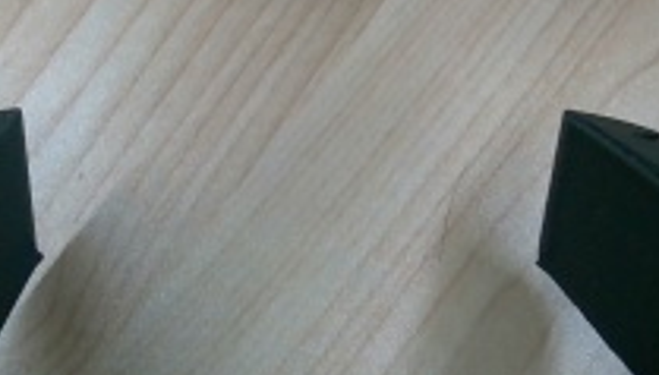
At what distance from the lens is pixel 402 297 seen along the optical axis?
0.364 feet

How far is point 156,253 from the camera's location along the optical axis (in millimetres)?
108

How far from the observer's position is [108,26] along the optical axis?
123mm

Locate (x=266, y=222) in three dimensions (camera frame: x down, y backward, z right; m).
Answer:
(0.006, -0.113, -0.011)

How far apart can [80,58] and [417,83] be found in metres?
0.062

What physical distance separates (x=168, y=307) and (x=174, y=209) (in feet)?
0.053

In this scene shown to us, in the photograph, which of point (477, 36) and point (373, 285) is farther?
point (477, 36)

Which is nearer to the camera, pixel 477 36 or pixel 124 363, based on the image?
pixel 124 363

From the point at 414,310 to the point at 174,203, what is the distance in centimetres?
4.2

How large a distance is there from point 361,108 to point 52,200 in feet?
0.182

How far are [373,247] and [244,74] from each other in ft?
0.127

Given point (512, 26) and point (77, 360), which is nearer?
point (77, 360)

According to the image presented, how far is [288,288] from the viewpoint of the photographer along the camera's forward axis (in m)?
0.109

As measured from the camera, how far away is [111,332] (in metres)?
0.103

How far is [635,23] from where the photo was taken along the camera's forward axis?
0.137m

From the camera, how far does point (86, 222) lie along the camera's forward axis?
0.108 metres

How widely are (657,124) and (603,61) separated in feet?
0.048

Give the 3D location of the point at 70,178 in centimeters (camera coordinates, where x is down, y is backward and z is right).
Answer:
(-0.1, -11.1, -4.4)

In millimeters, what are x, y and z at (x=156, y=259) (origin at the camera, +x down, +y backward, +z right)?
(12, -108, -28)

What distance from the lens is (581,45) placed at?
13.4 centimetres

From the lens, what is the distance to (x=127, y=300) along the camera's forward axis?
0.105 meters
